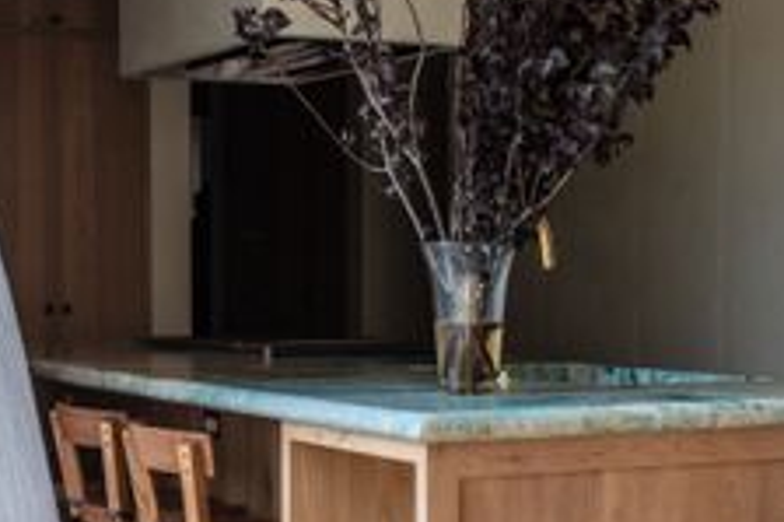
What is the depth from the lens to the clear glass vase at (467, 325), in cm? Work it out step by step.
Edge pixels: (467, 242), (467, 392)
True size parallel to the image plane ≈ 26.7 cm
Size in pixels = 392 - 242 = 150 px
Focal length ≈ 1880 px
Distance from the camera = focal length · true size / size in pixels = 1880 · 26.7 / 150 = 334.6 cm
